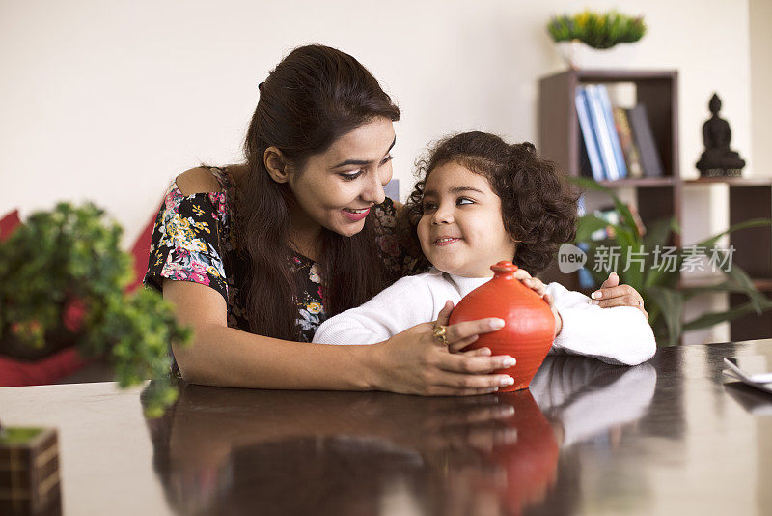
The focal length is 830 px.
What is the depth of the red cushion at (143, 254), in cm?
311.4
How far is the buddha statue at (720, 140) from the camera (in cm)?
371.1
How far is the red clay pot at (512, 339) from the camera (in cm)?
112.3
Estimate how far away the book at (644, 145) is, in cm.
362.5
